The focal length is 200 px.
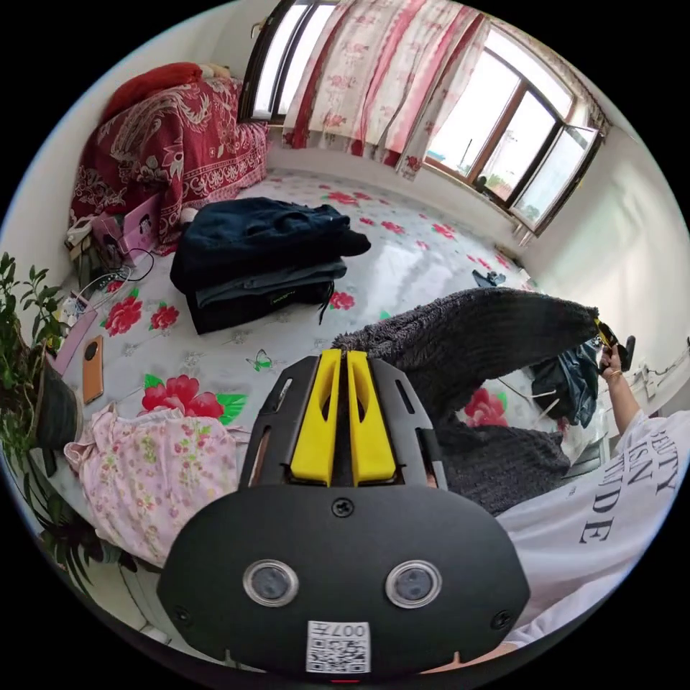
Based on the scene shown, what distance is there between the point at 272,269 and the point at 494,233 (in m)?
2.39

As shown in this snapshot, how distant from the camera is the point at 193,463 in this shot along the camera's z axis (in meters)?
0.24

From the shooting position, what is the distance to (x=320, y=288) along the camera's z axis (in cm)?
55.1

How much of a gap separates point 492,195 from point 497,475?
2.40 m

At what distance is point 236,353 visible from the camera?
1.455 ft

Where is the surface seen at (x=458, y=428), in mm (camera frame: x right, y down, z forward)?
(276, 197, 446)

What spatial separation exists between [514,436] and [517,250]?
246.4 cm

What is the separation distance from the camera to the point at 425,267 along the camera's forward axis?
915mm

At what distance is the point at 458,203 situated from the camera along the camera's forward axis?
1.42 metres

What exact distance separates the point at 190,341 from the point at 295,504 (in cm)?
53.8

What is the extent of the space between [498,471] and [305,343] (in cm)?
67.4

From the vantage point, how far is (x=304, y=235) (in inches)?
15.57

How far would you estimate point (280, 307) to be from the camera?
1.748 ft

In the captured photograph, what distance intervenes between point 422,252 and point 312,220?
2.631 ft

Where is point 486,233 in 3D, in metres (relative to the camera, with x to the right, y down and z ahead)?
(1.472, -1.251, 1.658)

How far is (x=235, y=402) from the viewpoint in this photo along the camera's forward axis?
1.269ft

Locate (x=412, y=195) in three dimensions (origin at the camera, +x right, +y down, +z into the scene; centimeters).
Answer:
(55.9, -134.8, 141.8)

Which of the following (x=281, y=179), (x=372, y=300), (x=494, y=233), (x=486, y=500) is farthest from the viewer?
(x=494, y=233)

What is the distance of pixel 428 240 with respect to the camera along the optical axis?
1.12 metres

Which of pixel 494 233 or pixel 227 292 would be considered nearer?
pixel 227 292

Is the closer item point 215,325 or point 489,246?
point 215,325

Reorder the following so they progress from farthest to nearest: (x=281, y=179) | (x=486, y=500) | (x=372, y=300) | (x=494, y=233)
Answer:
1. (x=494, y=233)
2. (x=281, y=179)
3. (x=372, y=300)
4. (x=486, y=500)
